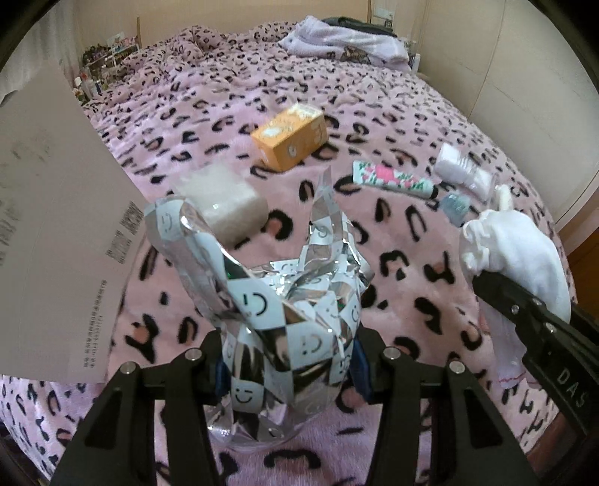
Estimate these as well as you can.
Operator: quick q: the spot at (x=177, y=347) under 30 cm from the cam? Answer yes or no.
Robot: yes
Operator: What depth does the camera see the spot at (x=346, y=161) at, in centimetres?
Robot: 25.7 cm
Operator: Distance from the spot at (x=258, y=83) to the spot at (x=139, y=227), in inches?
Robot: 16.5 in
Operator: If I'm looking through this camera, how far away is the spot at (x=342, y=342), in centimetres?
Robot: 7.8 cm
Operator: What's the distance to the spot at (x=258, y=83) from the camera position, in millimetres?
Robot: 413 mm
